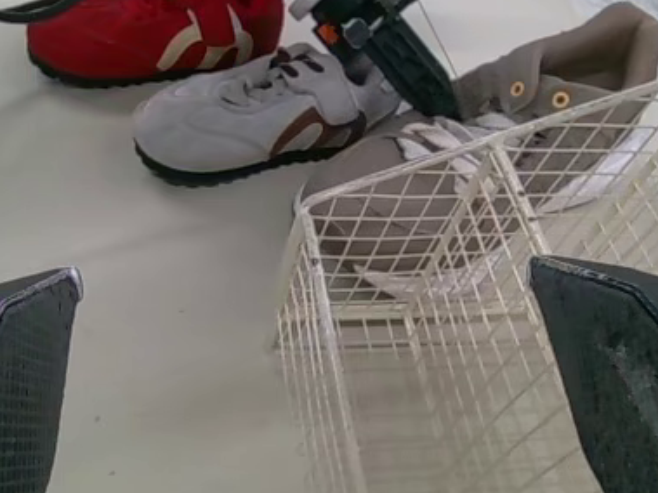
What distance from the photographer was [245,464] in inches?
12.00

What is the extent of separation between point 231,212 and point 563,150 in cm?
20.0

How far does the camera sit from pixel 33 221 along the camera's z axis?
0.36 metres

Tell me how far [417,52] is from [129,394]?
23.6 centimetres

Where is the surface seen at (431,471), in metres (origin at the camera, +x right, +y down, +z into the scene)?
(0.048, 0.106, 0.324)

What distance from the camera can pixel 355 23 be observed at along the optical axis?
37.8cm

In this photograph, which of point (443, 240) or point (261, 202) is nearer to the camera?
point (443, 240)

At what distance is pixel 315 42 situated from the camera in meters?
0.51

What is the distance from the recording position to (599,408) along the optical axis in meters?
0.09

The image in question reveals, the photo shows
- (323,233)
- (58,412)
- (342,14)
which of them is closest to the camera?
(58,412)

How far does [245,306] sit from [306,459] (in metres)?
0.09

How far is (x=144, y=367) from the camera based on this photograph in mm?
322

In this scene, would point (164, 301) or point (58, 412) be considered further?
point (164, 301)

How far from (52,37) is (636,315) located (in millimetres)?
408

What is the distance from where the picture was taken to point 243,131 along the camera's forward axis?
1.255 feet

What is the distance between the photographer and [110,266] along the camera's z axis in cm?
35.3

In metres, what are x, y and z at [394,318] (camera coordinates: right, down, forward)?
(0.035, 0.038, 0.366)

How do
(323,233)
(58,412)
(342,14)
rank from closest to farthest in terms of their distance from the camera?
(58,412) < (323,233) < (342,14)

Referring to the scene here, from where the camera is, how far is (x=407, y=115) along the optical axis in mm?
396

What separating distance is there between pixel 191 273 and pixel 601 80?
0.25 metres

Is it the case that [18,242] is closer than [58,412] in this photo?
No

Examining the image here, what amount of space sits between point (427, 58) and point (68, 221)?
8.56 inches

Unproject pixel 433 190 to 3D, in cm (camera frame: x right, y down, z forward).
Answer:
(4.2, -2.3, 28.5)
